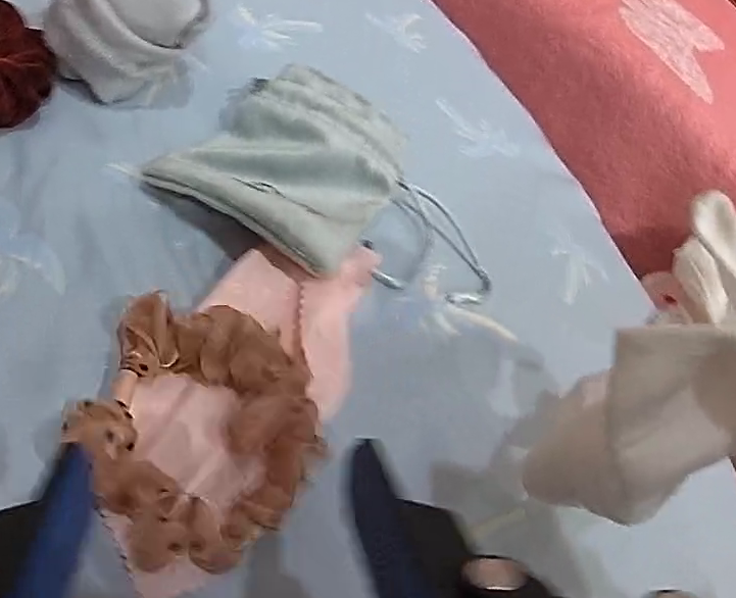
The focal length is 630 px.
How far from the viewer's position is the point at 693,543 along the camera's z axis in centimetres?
23.4

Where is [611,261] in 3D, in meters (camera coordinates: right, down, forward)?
(0.130, -0.019, 0.315)

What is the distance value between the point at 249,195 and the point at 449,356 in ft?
0.302

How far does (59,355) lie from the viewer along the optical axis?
16.4cm

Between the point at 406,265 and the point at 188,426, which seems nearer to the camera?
the point at 188,426

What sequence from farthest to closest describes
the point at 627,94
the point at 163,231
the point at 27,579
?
1. the point at 627,94
2. the point at 163,231
3. the point at 27,579

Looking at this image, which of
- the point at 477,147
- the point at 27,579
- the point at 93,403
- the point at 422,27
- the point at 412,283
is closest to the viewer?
the point at 27,579

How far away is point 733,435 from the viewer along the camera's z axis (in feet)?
0.408

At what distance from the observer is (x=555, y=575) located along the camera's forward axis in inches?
7.77

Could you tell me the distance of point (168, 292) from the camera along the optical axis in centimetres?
19.2

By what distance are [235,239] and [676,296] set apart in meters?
0.257

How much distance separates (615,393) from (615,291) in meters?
0.188

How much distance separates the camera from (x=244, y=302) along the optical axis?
7.57 inches

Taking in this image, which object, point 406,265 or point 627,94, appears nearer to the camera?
point 406,265

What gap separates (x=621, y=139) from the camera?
17.58 inches

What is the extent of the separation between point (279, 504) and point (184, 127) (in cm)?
15.3

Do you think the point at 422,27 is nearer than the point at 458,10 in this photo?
Yes

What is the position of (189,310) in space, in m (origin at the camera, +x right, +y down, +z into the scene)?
(-0.056, 0.004, 0.191)

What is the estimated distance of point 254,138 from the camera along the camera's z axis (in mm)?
235

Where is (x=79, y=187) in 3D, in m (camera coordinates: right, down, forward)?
(-0.098, -0.039, 0.198)

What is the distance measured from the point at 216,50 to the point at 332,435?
0.187 metres

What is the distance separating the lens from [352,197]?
23.3 centimetres
